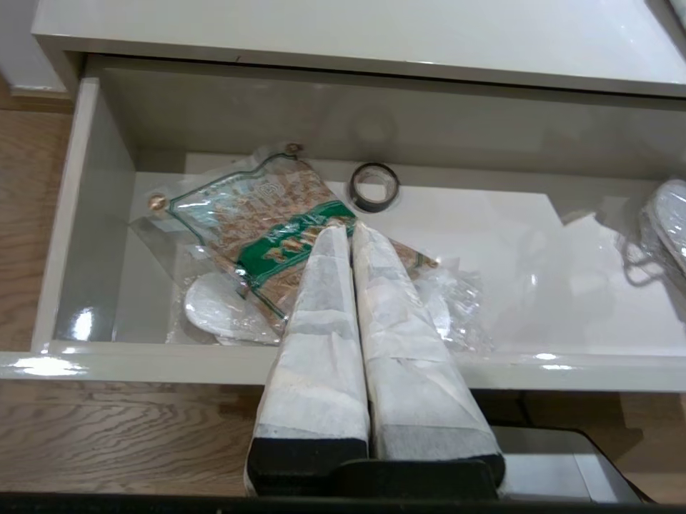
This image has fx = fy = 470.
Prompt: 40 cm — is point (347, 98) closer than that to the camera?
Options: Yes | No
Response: No

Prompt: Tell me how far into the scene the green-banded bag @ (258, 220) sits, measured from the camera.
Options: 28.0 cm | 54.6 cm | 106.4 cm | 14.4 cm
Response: 54.6 cm

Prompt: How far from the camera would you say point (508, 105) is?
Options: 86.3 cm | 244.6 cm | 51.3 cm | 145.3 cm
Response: 51.3 cm

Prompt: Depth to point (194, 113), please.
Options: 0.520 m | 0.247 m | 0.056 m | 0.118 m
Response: 0.520 m

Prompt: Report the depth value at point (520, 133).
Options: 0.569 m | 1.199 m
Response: 0.569 m

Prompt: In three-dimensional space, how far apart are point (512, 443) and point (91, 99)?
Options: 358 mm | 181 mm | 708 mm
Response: 708 mm

